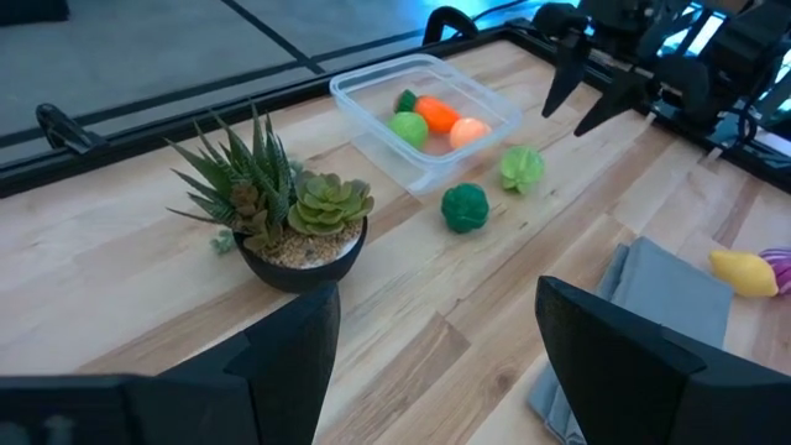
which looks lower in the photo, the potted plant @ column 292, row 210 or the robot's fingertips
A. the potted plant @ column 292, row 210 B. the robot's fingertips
B. the robot's fingertips
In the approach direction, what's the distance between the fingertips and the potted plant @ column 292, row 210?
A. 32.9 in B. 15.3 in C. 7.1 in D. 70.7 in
C. 7.1 in
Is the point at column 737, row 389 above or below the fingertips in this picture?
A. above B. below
B. below
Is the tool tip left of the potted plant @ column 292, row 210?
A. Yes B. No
B. No
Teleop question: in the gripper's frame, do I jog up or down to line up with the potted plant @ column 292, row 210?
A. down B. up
A. down
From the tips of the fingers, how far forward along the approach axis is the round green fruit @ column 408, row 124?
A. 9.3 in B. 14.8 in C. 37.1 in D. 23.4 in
B. 14.8 in
